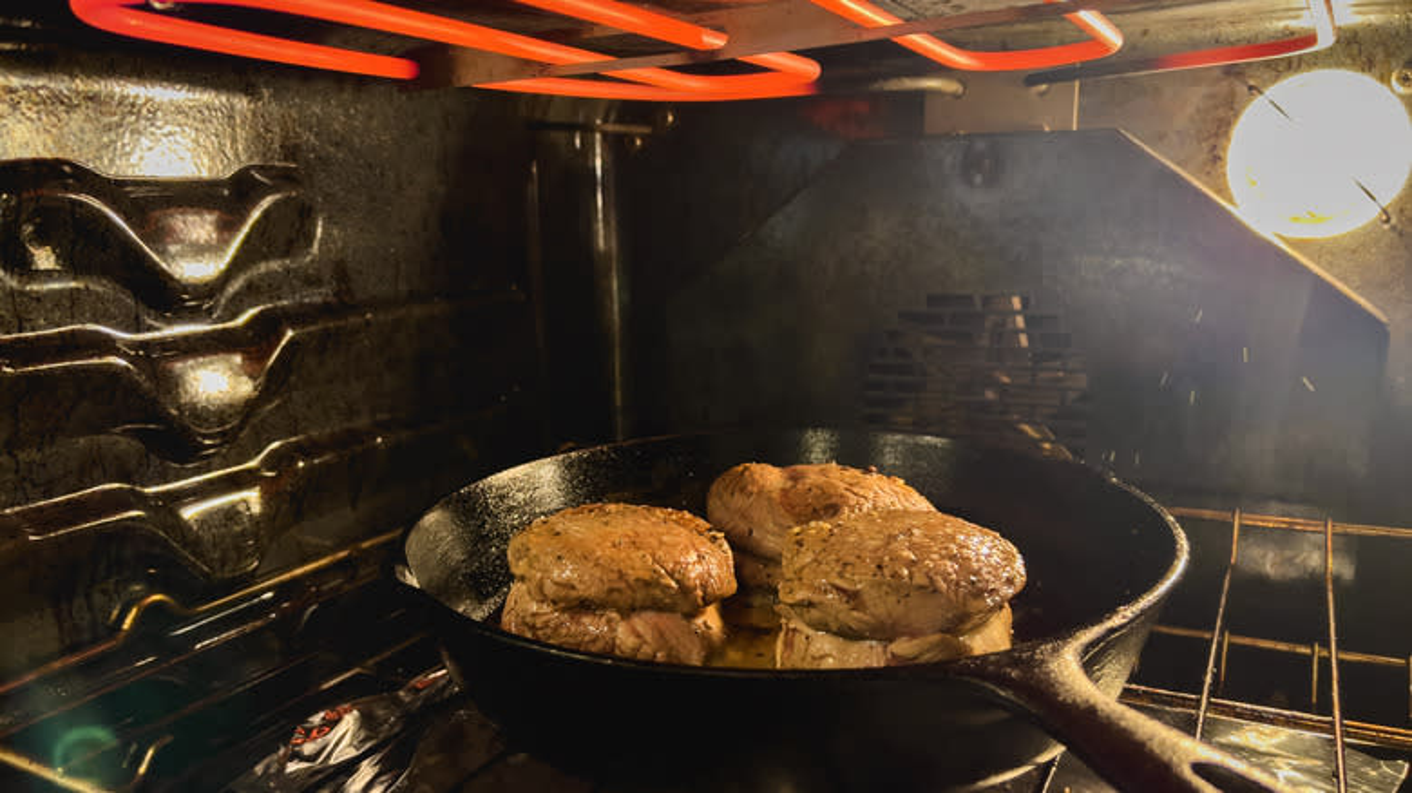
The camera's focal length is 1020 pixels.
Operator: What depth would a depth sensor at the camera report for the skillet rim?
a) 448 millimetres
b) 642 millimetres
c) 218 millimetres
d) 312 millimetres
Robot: d
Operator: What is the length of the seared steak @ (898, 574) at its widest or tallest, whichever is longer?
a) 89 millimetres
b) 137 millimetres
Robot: a
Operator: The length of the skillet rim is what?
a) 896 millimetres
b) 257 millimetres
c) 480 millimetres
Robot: b
